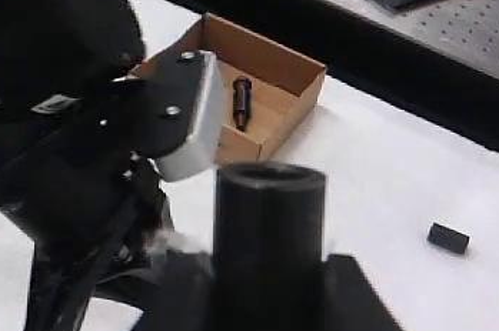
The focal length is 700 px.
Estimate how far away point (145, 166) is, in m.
0.332
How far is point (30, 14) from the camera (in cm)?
25.6
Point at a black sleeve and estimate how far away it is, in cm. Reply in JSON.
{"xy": [269, 234], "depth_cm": 10.9}
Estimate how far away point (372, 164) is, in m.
0.697
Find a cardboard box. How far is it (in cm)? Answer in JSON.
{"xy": [285, 67], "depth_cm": 74.2}
